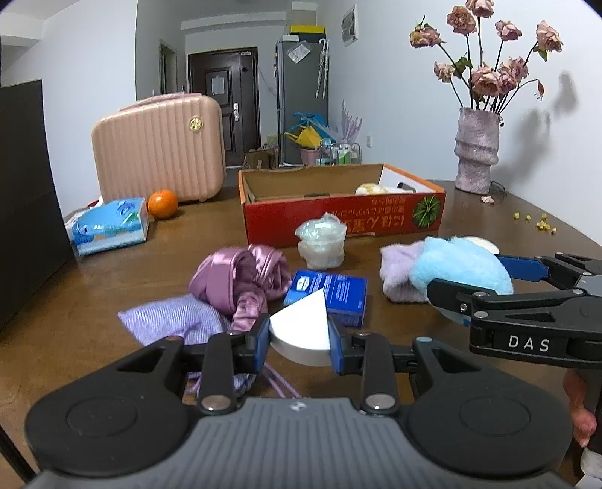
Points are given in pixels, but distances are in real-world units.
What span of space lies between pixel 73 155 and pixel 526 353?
3.391m

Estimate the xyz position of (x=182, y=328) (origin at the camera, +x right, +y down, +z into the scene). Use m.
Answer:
(-0.089, 0.058, 0.195)

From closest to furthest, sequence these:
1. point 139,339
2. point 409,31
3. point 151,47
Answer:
point 139,339, point 409,31, point 151,47

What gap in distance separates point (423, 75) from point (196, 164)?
1216mm

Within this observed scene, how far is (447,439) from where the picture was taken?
4.2cm

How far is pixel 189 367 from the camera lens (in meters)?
0.096

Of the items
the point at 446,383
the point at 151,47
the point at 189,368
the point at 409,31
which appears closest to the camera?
the point at 446,383

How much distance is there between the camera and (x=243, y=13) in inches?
124.30

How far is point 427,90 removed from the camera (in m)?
1.105

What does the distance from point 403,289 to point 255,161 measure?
4237 millimetres

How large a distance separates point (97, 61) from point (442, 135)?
305.3 centimetres

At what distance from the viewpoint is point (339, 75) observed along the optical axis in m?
2.336

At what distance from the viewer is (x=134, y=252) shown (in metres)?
0.397

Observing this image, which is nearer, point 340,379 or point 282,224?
point 340,379

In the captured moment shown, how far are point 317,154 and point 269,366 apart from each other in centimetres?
257.1

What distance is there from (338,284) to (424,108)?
4.284ft

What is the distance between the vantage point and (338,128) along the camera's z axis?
8.447 ft

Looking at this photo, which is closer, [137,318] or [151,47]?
[137,318]

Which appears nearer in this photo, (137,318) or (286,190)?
(137,318)

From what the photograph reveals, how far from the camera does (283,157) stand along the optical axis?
10.229 feet

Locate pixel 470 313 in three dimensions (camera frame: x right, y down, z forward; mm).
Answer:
(96, 35, 135)

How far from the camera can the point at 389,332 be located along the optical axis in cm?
24.7

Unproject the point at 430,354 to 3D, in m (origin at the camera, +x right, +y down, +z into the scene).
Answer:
(0.044, 0.035, 0.083)
